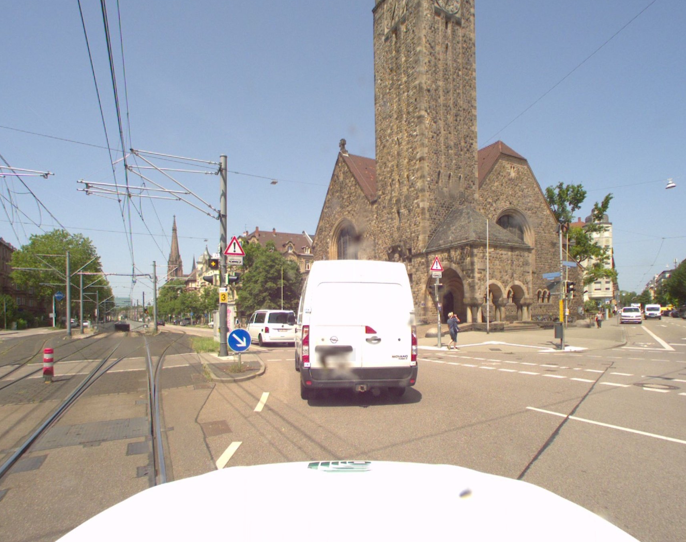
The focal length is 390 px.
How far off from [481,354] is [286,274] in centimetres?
4110

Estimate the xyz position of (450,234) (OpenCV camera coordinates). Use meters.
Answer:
(8.98, -2.88, 33.19)

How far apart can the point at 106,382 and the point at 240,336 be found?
3.26 meters

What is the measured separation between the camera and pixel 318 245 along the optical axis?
172 feet

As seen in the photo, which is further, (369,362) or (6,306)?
(6,306)

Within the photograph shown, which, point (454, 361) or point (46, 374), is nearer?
point (46, 374)

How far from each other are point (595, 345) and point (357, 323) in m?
18.0

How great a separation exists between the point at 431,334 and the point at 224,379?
62.4ft

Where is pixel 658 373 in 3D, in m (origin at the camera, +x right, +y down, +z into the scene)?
(8.14, 2.64, 10.01)

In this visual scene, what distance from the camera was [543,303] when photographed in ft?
148

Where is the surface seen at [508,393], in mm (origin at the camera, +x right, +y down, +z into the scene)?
(3231, 2355, 7438)

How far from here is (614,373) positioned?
33.6ft

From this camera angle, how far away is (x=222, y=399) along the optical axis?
6862mm

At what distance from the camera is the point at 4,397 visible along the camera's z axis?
23.7 feet

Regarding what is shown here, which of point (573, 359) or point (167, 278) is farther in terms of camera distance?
point (167, 278)

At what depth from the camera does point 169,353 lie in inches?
631

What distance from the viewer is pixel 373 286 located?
6.47m

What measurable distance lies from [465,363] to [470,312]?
1818 centimetres

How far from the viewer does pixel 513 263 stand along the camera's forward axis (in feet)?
104

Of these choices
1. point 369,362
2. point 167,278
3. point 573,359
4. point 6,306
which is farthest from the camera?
point 6,306

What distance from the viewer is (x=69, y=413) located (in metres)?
5.94

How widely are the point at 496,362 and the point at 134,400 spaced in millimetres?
10946

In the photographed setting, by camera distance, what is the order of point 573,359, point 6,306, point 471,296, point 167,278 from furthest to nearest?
point 6,306, point 167,278, point 471,296, point 573,359
